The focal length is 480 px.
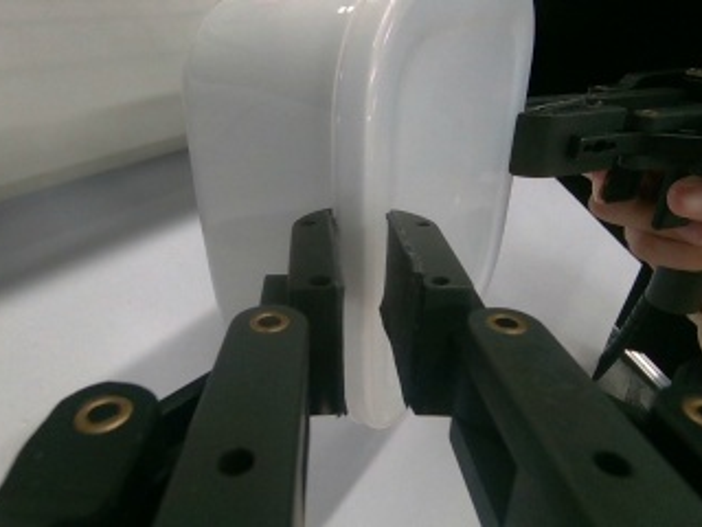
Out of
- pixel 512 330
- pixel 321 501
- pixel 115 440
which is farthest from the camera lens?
pixel 321 501

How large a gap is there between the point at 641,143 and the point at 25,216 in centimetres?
26.6

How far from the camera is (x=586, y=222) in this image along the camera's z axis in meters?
0.53

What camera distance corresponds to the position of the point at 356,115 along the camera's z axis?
0.10m

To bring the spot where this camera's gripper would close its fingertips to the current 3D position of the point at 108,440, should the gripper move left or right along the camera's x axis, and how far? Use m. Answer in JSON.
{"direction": "left", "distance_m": 0.027}

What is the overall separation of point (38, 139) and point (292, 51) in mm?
179

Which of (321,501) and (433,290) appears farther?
(321,501)

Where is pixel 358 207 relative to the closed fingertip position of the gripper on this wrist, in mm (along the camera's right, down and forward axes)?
(2, -9, 6)

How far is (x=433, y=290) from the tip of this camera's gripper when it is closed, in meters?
0.03

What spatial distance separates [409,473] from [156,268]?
16.9cm

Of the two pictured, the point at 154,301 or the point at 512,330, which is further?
the point at 154,301

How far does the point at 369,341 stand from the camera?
0.13 m

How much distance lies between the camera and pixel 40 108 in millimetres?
234

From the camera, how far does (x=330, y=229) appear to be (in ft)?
0.34

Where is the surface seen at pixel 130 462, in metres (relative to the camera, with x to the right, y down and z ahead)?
(-0.024, 0.022, 0.050)

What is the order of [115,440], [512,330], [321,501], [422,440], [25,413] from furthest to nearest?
[422,440], [321,501], [25,413], [512,330], [115,440]

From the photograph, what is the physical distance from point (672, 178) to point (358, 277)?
150 millimetres

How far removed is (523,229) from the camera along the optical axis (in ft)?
1.48

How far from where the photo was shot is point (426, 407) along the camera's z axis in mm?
86

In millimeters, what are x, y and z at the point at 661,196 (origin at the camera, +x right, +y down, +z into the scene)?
(130, -28, 204)

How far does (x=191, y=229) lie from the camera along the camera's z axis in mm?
261

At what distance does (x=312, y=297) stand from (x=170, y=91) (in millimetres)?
258

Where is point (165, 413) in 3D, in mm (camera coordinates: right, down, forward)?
(-25, 20, 62)

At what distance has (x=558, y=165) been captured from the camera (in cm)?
18.5

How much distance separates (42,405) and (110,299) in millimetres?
54

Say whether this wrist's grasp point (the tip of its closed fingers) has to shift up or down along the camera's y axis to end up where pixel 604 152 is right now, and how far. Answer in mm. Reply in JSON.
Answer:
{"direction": "up", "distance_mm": 37}
